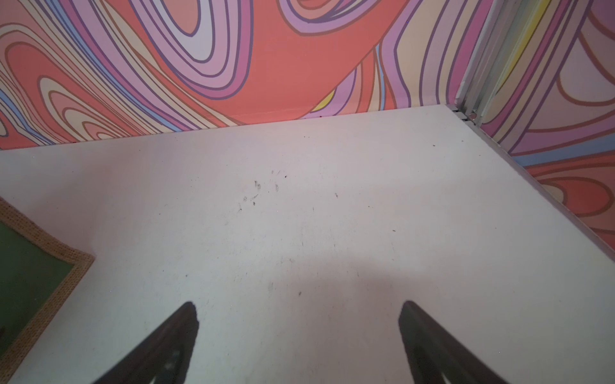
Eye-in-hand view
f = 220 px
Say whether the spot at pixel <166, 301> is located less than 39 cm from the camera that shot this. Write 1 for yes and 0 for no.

1

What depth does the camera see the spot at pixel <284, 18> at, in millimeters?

Approx. 324 mm.

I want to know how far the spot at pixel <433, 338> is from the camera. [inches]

Approx. 2.9 in.

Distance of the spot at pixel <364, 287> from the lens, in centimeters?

Approx. 18.0 cm.

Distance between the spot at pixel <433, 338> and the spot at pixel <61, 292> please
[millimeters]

Approx. 295 mm.

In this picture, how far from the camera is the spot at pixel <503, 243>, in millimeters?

Approx. 197 mm.

